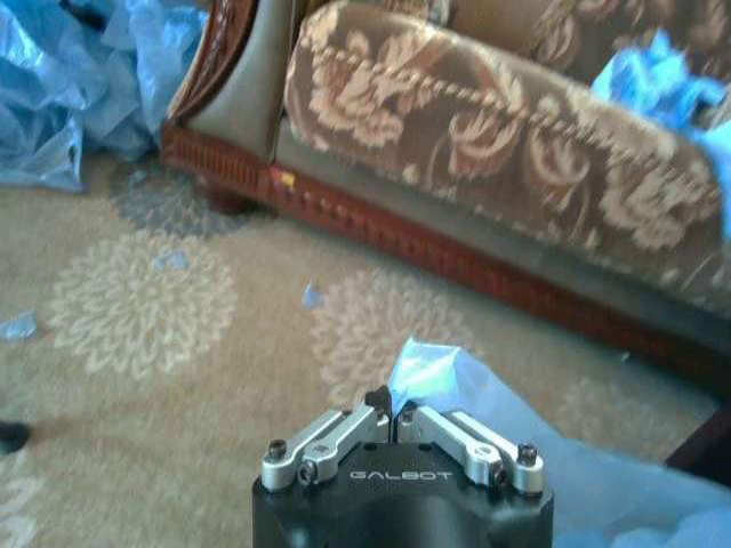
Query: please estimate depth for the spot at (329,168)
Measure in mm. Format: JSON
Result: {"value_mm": 865}
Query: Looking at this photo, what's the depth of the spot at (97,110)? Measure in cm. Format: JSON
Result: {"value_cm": 87.9}
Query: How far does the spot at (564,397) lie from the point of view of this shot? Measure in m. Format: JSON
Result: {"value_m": 0.937}
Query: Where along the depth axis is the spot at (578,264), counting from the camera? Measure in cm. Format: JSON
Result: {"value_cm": 89.4}
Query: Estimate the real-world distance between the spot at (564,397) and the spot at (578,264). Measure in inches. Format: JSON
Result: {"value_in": 10.1}
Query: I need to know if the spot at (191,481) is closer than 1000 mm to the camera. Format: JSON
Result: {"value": true}
